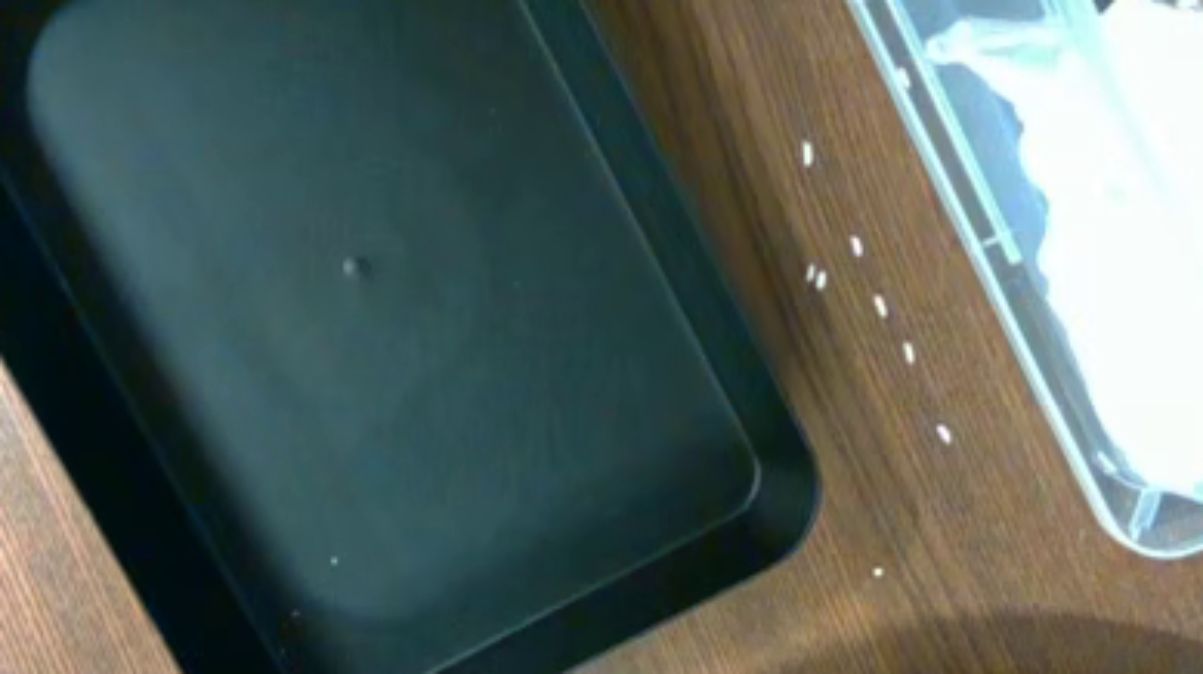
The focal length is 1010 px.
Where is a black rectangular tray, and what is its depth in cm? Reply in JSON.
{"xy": [267, 143], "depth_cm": 30.8}
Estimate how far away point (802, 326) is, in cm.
32.0
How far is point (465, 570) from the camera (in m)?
0.322
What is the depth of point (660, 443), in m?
0.321
